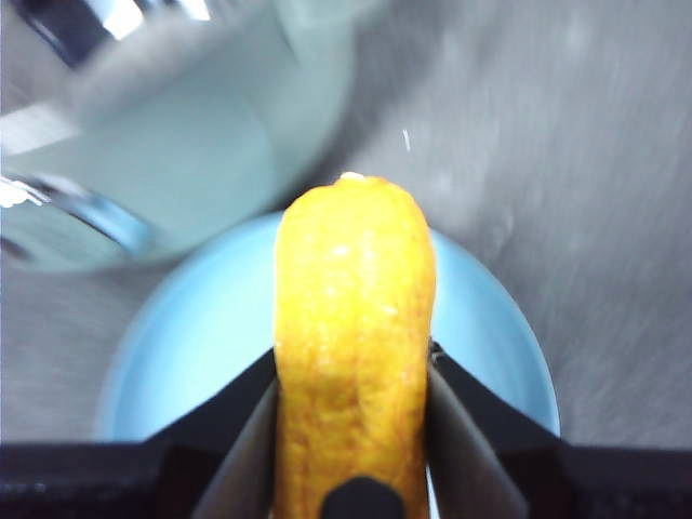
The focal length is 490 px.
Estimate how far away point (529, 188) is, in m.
0.265
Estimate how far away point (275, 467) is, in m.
0.108
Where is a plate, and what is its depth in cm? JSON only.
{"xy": [163, 358], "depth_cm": 24.5}
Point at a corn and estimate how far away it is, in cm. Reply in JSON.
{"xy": [351, 346], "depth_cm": 9.4}
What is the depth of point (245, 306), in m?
0.255
